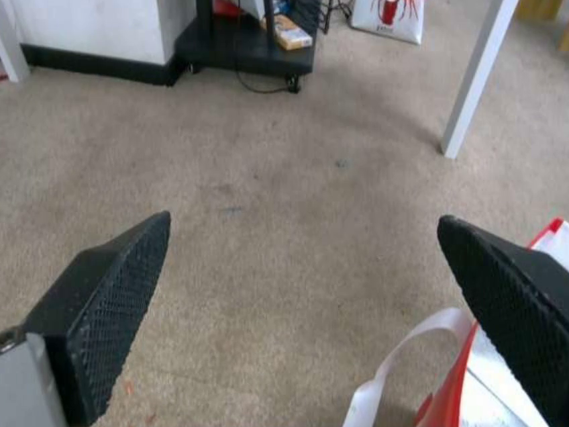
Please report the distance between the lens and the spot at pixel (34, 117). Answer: 31.3 inches
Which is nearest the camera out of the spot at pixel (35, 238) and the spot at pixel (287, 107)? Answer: The spot at pixel (35, 238)
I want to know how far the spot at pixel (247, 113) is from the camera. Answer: 35.2 inches
